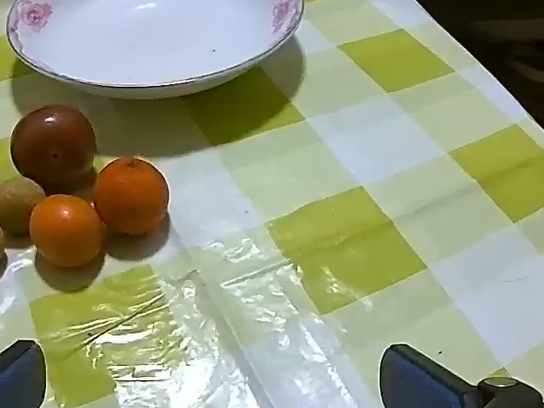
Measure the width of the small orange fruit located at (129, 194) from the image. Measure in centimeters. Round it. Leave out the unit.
3
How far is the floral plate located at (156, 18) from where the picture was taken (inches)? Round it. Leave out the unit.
15
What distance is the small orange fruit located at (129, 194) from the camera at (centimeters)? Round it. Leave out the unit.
25
